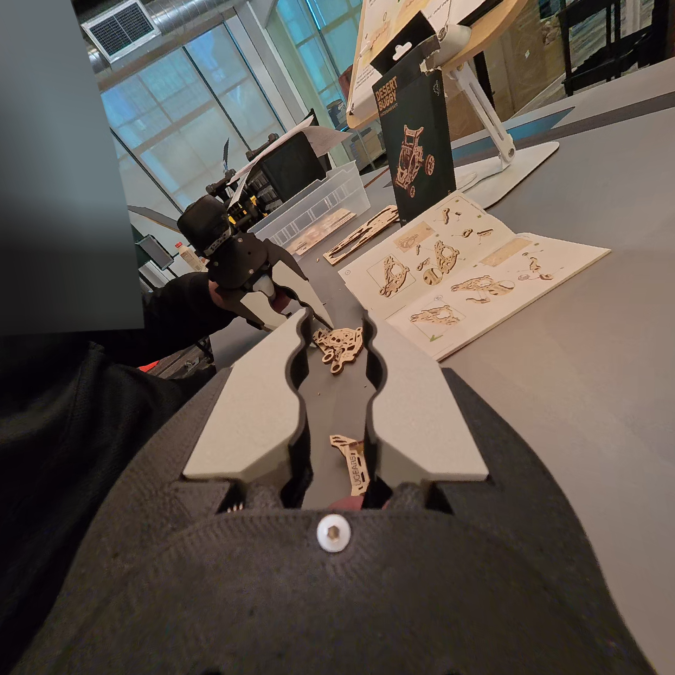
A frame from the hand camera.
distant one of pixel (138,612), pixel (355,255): pixel (355,255)
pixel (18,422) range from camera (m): 0.21
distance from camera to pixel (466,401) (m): 0.08
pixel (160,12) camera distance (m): 3.28
